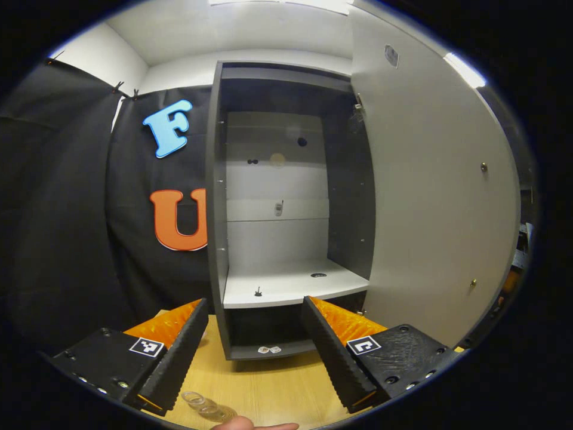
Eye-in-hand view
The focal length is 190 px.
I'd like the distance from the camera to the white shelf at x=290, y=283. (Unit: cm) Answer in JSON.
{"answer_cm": 43.0}

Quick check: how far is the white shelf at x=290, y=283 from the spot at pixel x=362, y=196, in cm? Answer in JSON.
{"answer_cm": 30.2}

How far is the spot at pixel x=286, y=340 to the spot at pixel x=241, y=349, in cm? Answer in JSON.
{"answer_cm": 12.5}

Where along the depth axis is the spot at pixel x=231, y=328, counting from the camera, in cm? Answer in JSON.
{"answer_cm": 38.9}

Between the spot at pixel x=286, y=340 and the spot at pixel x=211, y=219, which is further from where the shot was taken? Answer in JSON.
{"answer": "spot at pixel x=286, y=340"}

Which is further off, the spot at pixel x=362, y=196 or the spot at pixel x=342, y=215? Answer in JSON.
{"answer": "spot at pixel x=342, y=215"}

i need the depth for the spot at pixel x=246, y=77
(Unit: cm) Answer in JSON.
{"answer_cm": 33.6}

